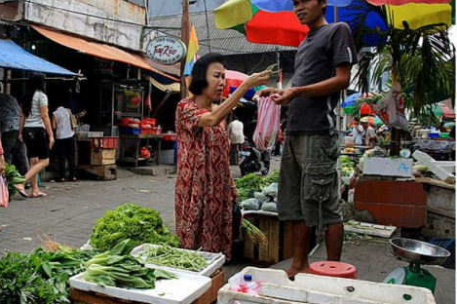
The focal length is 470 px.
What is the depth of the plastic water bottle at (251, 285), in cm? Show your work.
Edges: (251, 274), (251, 293)
True size: about 9.6 cm
Size in pixels = 293 - 274 = 19 px
Distance from the camera = focal length * true size / size in pixels = 470 * 9.6 / 19 = 237.5 cm
